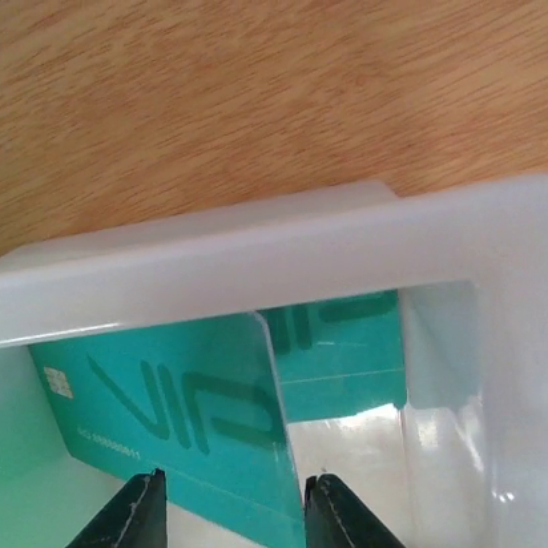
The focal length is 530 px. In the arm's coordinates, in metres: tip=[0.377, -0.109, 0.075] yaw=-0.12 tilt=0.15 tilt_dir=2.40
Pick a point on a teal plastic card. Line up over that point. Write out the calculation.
Teal plastic card: pixel (174, 398)
Where the gripper would land: (237, 488)
Gap right in the picture ≈ -0.013 m
Gap up in the picture ≈ 0.016 m
Picture right, in the arm's axes = (cos(yaw), sin(yaw)) = (cos(-0.12), sin(-0.12)) = (0.993, -0.120)
Picture up, in the arm's axes = (-sin(yaw), cos(yaw)) = (0.120, 0.993)
Move = gap right * picture right + gap up * picture up = -0.013 * (0.993, -0.120) + 0.016 * (0.120, 0.993) = (-0.011, 0.017) m
New position = tip + move = (0.377, -0.109) + (-0.011, 0.017) = (0.366, -0.092) m
Distance to move = sqrt((-0.011)^2 + 0.017^2) = 0.02025 m
Lined up before the move (within 0.02 m)? 0.02025 >= 0.02, so no
